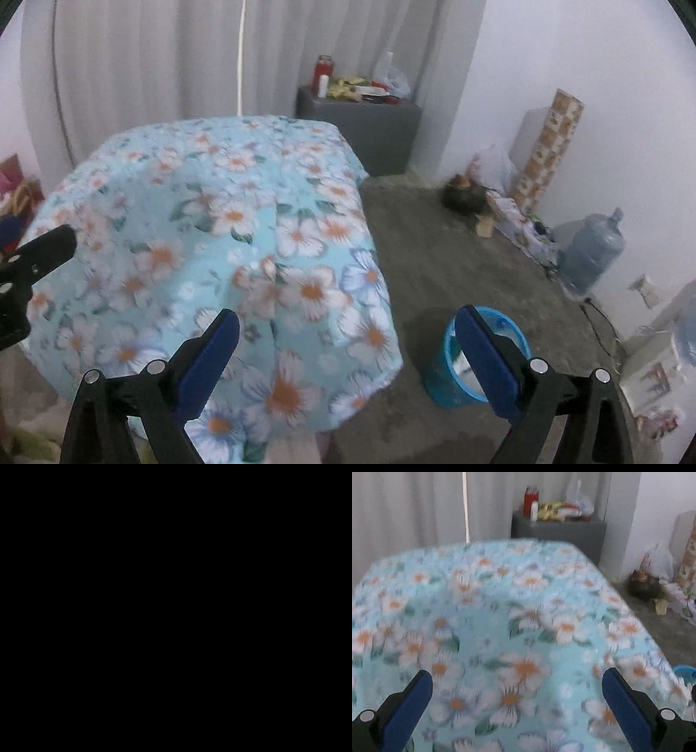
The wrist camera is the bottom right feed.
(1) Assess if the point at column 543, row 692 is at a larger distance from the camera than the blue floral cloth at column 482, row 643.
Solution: nope
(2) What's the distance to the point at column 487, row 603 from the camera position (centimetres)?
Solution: 37.2cm
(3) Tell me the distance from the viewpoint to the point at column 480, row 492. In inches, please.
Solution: 41.3in
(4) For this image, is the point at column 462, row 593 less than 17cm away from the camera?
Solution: nope
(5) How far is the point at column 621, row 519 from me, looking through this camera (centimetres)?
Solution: 124.0cm
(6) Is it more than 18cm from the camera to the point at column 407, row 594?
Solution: yep
